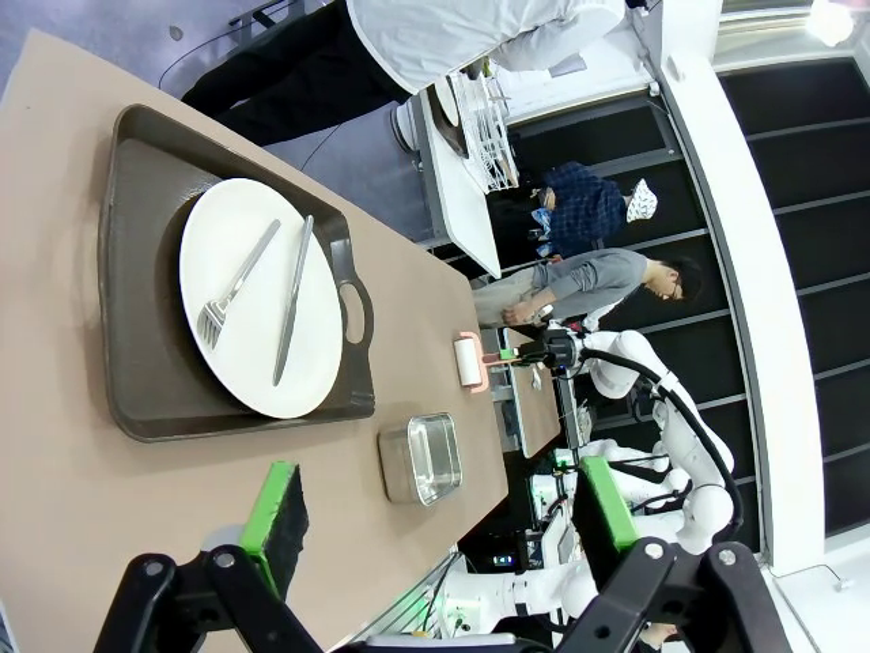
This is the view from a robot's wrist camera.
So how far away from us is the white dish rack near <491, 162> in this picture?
77.9 in
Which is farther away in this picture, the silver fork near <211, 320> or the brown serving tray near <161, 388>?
The silver fork
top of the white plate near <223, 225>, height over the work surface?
0.9 in
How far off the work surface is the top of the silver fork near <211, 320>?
0.7 in
